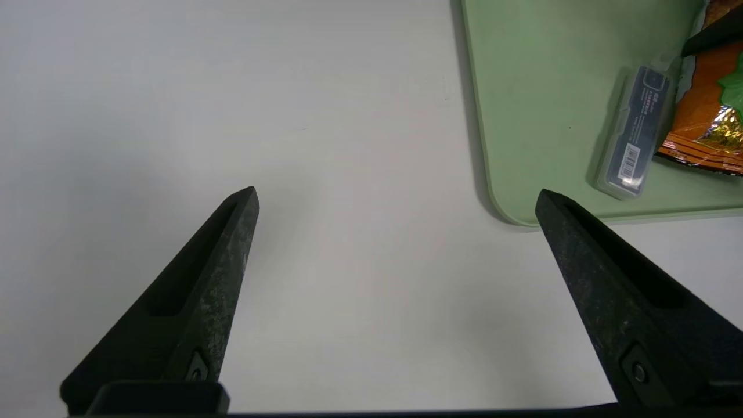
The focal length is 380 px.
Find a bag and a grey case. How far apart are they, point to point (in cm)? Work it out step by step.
Bag: pixel (704, 122), depth: about 30.4 cm
Grey case: pixel (635, 133), depth: about 31.9 cm
Gap across the image: about 4.6 cm
Depth gap = 31.9 - 30.4 = 1.5 cm
Total distance = sqrt(gap across the image^2 + depth gap^2) = sqrt(4.6^2 + 1.5^2) = 4.8 cm
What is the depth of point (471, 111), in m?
0.325
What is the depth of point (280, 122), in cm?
30.5
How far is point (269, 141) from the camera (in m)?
0.300
